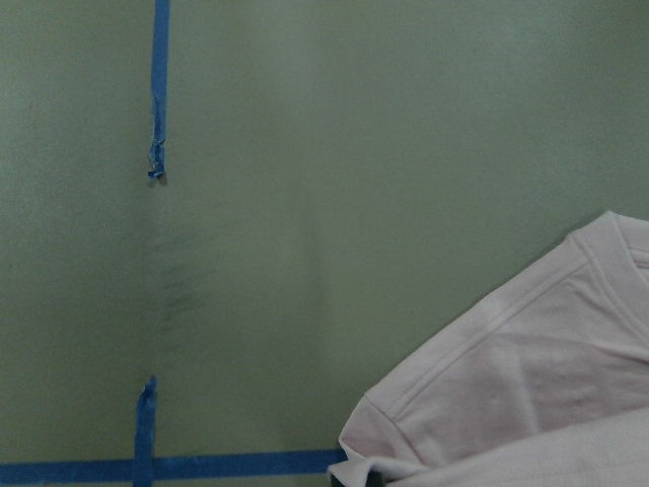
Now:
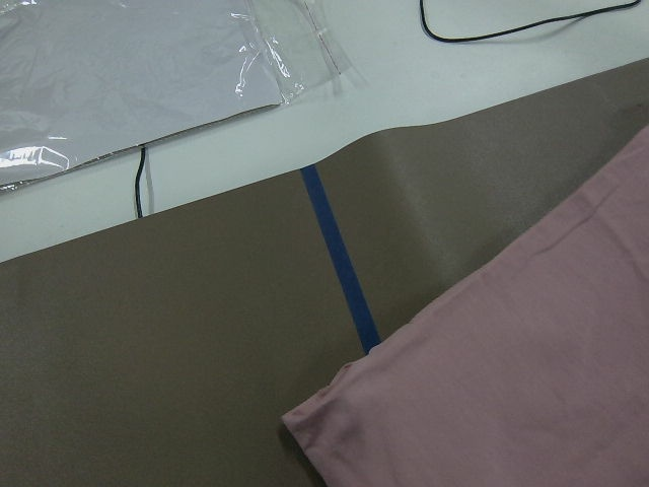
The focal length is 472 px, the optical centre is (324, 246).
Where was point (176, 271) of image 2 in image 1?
out of view
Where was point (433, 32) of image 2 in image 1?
out of view
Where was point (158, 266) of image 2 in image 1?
out of view
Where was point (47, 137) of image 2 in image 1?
out of view
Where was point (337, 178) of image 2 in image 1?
out of view
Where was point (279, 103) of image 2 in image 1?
out of view
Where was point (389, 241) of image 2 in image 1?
out of view
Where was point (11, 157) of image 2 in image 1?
out of view
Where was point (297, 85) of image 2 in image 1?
out of view
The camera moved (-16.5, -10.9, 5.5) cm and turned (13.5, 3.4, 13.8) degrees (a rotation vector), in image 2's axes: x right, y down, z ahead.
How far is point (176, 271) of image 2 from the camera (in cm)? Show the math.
In image 1: out of view, so can't triangulate
Depth by eye ≈ 28.4 cm
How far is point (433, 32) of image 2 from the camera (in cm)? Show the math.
In image 1: out of view, so can't triangulate
Depth by eye ≈ 50.3 cm
